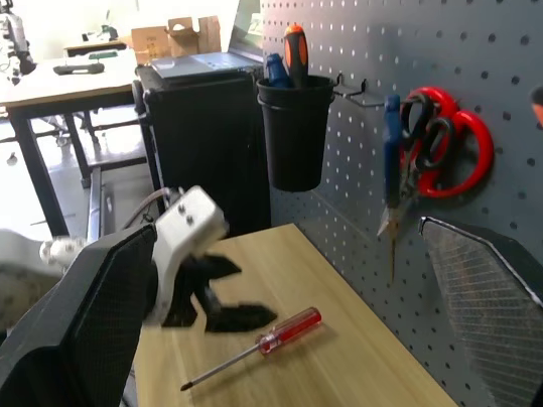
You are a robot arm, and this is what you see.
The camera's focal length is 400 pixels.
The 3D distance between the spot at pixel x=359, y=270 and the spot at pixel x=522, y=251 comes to 46.2 cm.
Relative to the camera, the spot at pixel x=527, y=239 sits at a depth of 28.3 cm.
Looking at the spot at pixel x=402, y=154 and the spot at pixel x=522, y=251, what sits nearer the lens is the spot at pixel x=522, y=251.
